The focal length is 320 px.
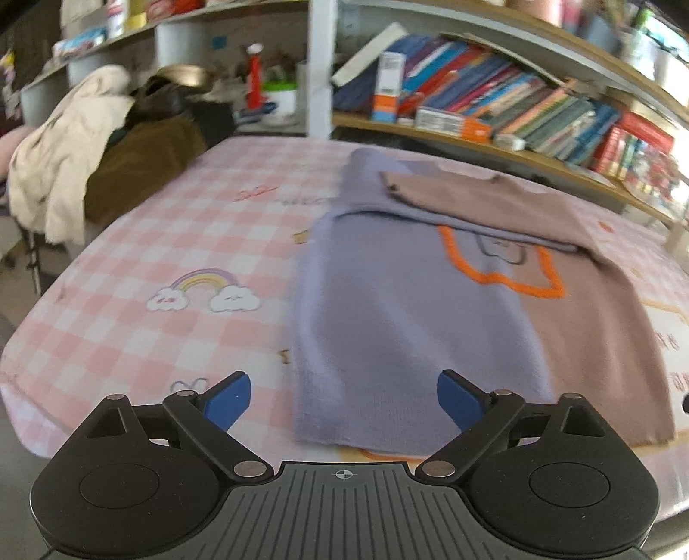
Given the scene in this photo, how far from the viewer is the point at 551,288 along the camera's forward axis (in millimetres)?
282

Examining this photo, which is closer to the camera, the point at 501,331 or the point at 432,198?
the point at 501,331

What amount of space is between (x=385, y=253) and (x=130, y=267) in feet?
0.836

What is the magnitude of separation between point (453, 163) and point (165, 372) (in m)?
0.544

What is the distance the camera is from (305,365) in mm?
196

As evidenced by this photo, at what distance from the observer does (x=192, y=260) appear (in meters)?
0.284

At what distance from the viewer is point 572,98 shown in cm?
45.8

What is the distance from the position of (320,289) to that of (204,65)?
869 mm

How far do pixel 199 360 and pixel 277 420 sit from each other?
7.3 centimetres

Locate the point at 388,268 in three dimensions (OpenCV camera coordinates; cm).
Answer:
(3.7, -2.5, 27.8)

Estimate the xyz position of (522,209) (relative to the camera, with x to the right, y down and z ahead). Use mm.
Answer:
(238, -118, 374)

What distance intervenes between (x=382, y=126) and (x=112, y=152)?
48.2 cm

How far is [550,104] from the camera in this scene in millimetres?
485

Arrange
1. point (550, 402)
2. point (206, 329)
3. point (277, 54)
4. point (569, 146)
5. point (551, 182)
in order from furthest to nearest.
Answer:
point (551, 182)
point (277, 54)
point (569, 146)
point (206, 329)
point (550, 402)

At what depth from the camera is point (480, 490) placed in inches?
1.98

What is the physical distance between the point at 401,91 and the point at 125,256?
1.860 ft

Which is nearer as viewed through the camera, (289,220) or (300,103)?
(289,220)

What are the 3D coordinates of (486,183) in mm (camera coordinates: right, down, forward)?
(227, -183, 461)

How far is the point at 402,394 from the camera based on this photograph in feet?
0.623

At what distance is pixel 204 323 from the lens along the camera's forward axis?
0.763 feet

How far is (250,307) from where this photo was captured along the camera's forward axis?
9.77 inches

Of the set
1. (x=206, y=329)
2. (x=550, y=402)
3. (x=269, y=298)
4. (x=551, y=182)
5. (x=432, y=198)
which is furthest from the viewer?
(x=551, y=182)
